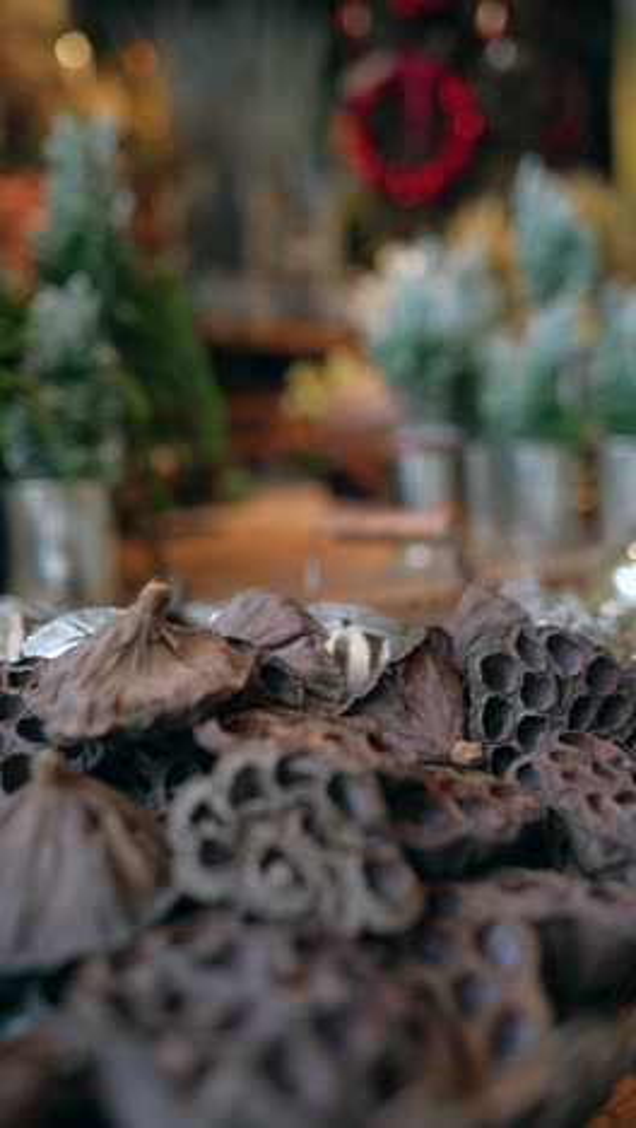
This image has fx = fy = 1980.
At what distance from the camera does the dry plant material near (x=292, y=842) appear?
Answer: Approximately 0.748 metres.
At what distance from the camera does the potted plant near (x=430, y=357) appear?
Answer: Approximately 2.260 metres.
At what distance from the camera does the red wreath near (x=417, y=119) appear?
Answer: Approximately 3.414 metres.
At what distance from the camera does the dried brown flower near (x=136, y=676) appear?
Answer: Approximately 0.841 metres.
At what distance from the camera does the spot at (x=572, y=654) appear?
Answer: Approximately 0.936 metres.
